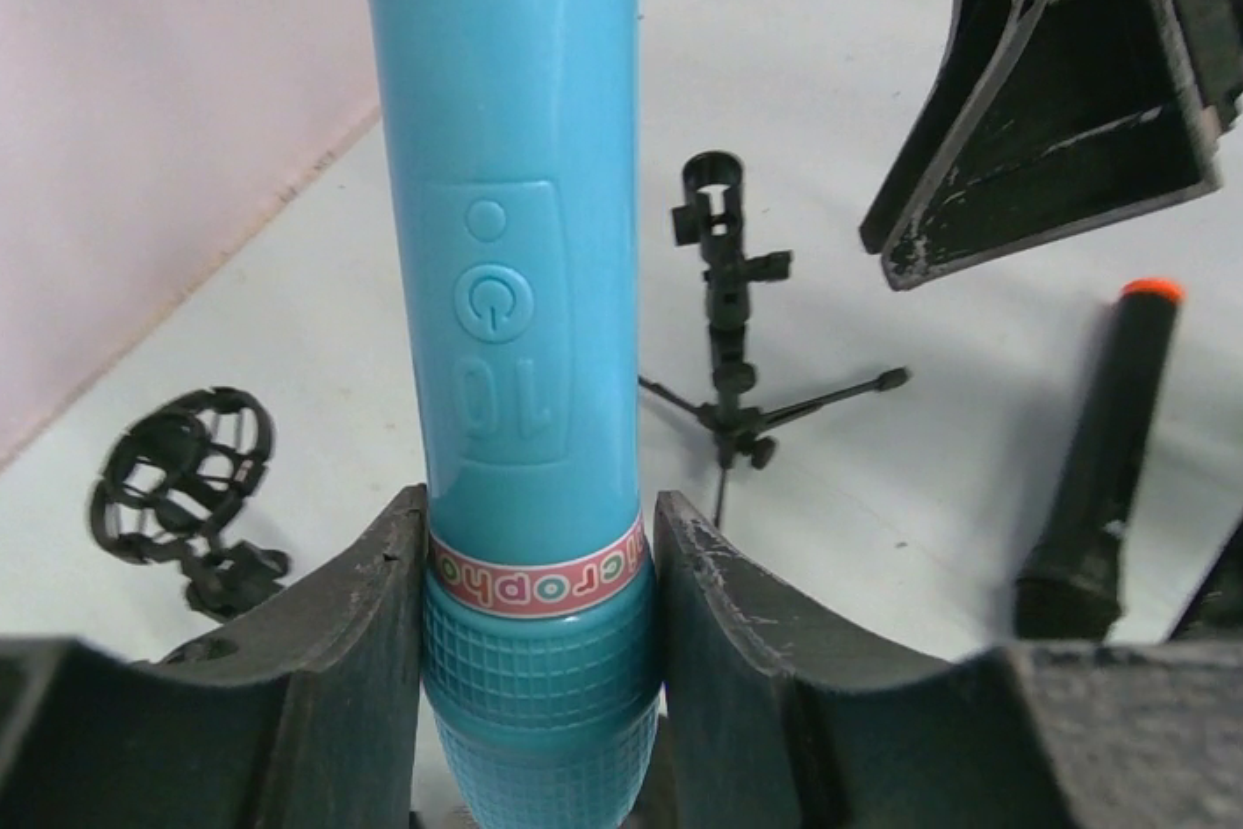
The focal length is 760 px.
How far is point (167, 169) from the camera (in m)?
0.610
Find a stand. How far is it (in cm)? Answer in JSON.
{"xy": [708, 218], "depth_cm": 33.5}
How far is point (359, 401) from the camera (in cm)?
57.4
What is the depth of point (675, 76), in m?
0.652
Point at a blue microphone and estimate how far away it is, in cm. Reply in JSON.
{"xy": [508, 60], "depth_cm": 8.5}
